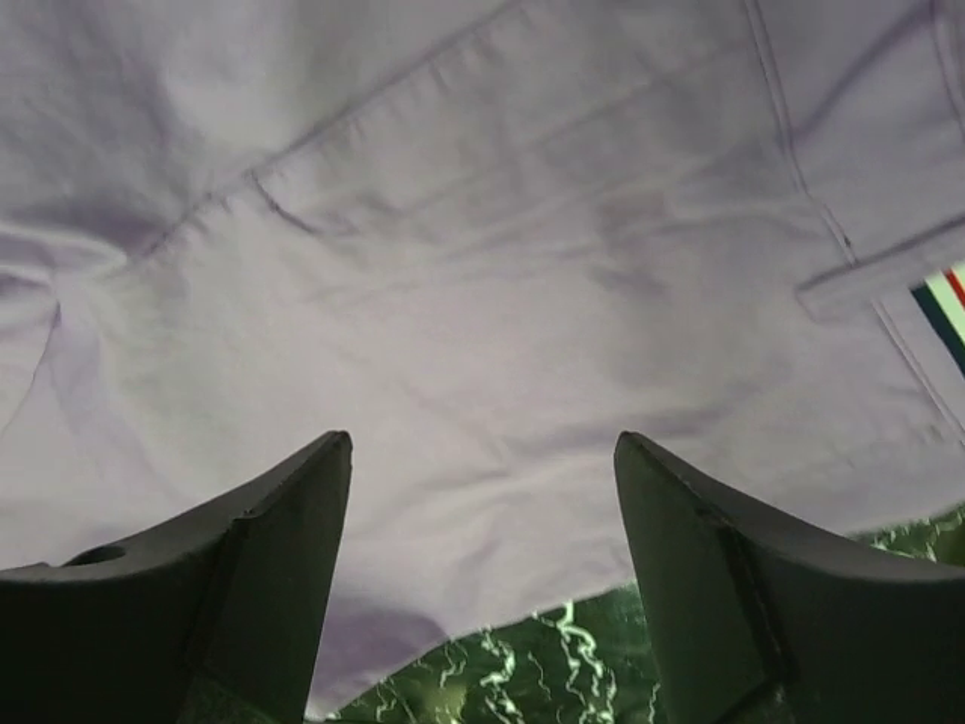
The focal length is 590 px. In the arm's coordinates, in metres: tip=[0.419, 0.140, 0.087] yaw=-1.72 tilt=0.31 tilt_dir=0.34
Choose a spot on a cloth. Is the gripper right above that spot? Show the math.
Cloth: at (484, 237)
Where the gripper would land: (514, 305)
Error right in the image ≈ -0.011 m
Error up in the image ≈ 0.025 m
Image right, in the arm's axes = (cos(yaw), sin(yaw)) = (cos(-1.72), sin(-1.72)) = (-0.149, -0.989)
Image up, in the arm's axes = (-sin(yaw), cos(yaw)) = (0.989, -0.149)
Move = error right · image right + error up · image up = -0.011 · (-0.149, -0.989) + 0.025 · (0.989, -0.149) = (0.026, 0.007) m
Target = tip + move = (0.419, 0.140) + (0.026, 0.007) = (0.445, 0.147) m
Distance to move = √(0.026² + 0.007²) = 0.027 m
Lined up (within 0.02 m)? 0.027 ≥ 0.02, so no
